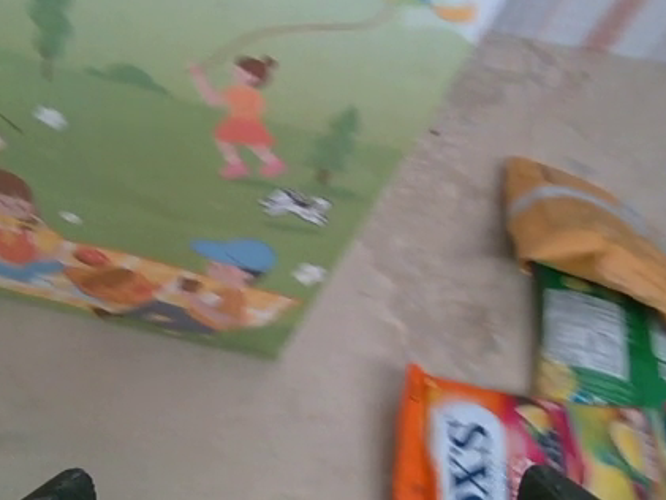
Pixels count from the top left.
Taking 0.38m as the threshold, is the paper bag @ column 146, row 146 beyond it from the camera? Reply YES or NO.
NO.
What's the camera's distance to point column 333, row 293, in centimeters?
Around 38.0cm.
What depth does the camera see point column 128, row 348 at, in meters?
Around 0.310m.
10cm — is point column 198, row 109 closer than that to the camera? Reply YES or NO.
NO.
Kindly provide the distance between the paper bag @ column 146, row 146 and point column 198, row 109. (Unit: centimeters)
Around 2.6cm.
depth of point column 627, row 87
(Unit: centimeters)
Around 70.1cm.
